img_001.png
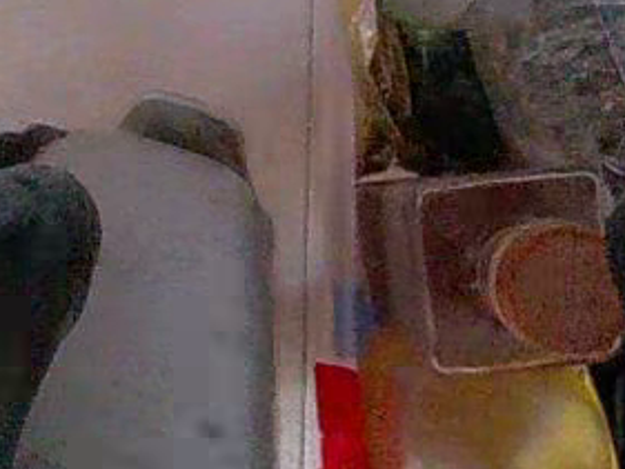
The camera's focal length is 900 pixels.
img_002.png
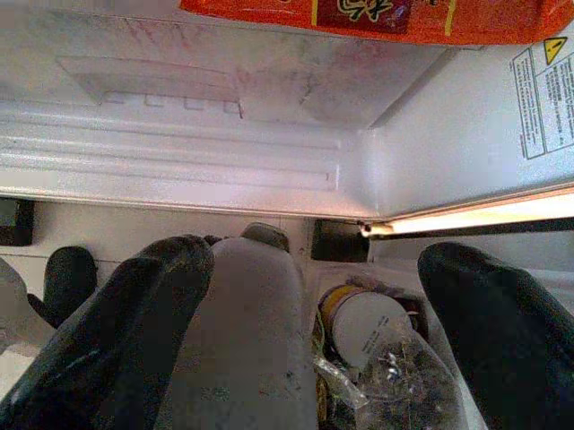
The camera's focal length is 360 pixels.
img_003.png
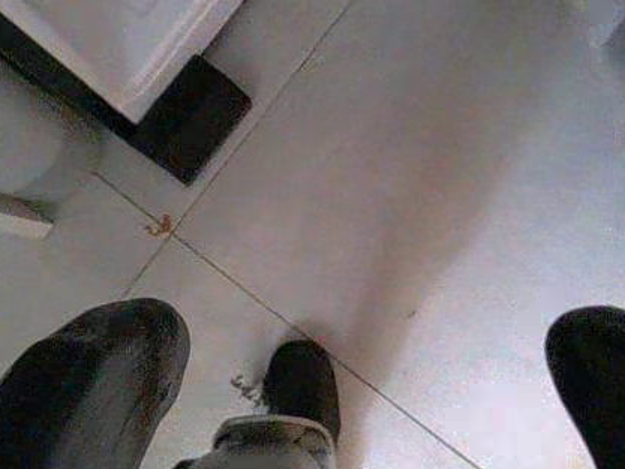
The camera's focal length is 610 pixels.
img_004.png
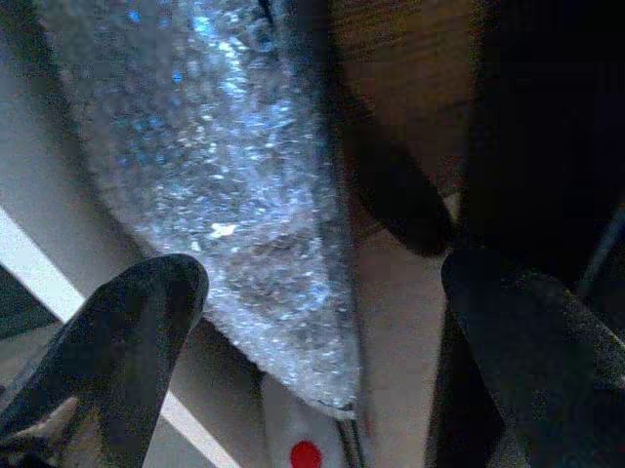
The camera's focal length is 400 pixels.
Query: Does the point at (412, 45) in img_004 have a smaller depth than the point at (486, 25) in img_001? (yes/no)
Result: Yes.
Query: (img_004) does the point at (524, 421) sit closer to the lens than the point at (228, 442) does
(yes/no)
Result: Yes.
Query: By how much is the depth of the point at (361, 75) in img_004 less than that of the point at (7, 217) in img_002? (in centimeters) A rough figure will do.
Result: 42 centimeters.
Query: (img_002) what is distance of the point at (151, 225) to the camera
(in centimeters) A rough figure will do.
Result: 54 centimeters.
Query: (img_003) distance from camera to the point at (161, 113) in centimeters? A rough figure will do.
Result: 59 centimeters.
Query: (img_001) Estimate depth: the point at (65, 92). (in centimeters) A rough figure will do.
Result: 58 centimeters.
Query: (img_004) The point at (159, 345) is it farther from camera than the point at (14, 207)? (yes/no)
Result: No.
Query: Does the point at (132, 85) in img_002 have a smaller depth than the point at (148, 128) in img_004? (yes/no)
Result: No.
